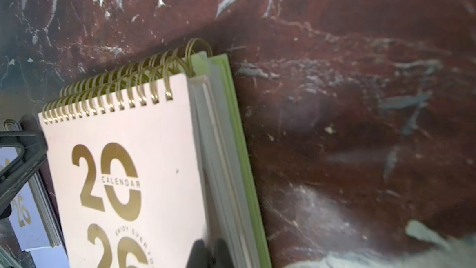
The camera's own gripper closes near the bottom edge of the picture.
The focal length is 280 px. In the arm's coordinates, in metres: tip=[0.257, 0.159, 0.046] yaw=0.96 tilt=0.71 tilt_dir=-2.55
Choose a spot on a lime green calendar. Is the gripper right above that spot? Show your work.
Lime green calendar: at (247, 194)
Spot straight below the gripper: (237, 226)
Gap right in the picture ≈ -0.003 m
Gap up in the picture ≈ 0.008 m
Picture right, in the arm's axes = (cos(yaw), sin(yaw)) = (cos(0.96), sin(0.96)) = (0.574, 0.819)
Picture up, in the arm's axes = (-sin(yaw), cos(yaw)) = (-0.819, 0.574)
Move = gap right × picture right + gap up × picture up = -0.003 × (0.574, 0.819) + 0.008 × (-0.819, 0.574) = (-0.008, 0.002) m
Target = tip + move = (0.257, 0.159) + (-0.008, 0.002) = (0.249, 0.161) m
Distance to move = √((-0.008)² + 0.002²) = 0.008 m
Lined up (within 0.02 m)? 0.008 < 0.02, so yes
